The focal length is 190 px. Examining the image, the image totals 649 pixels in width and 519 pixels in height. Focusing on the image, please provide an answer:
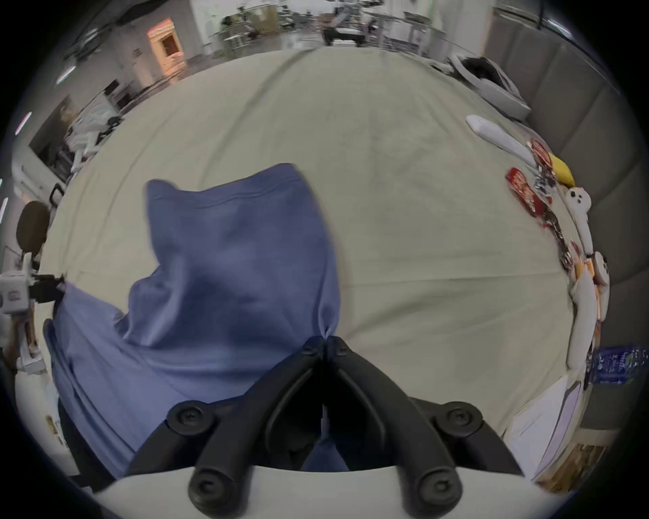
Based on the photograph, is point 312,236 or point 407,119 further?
point 407,119

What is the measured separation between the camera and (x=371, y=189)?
0.456ft

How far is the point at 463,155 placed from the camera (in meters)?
0.16

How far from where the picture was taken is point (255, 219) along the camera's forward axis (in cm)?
13.2

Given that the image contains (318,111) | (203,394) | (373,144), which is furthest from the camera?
(318,111)

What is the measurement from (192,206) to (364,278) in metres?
0.15

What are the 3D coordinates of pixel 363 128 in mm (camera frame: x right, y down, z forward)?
(40, -135, 166)

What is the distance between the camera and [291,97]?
7.71 inches

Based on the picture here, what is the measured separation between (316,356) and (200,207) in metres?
0.15

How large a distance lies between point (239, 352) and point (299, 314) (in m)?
0.05

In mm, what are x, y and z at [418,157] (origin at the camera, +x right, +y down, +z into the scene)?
(89, -97, 152)

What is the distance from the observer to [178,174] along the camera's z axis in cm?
15.6

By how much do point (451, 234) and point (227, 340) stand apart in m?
0.18

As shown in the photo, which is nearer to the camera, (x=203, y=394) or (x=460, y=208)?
(x=203, y=394)

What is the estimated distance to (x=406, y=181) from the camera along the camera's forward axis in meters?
0.14

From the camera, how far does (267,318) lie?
11.4 centimetres

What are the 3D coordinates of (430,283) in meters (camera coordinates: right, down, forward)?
(0.070, 0.015, 0.115)

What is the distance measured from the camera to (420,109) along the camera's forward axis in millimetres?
187

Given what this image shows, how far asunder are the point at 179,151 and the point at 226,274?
0.19m

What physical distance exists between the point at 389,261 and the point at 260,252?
0.09m

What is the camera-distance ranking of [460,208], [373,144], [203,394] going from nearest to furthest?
1. [203,394]
2. [460,208]
3. [373,144]

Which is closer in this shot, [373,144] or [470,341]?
[470,341]

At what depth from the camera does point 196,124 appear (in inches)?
7.49
